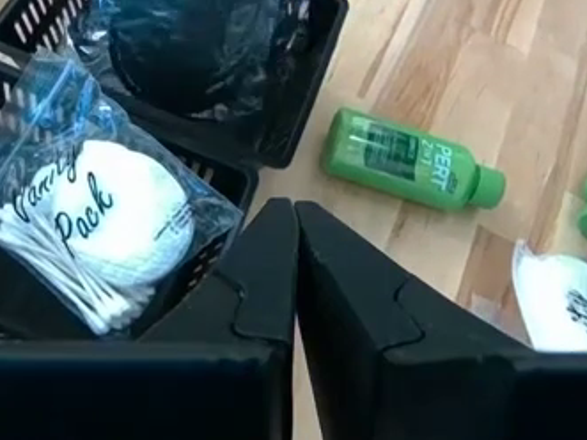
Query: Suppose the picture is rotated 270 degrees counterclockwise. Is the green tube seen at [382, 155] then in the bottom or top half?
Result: bottom
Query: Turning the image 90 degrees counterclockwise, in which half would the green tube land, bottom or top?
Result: top
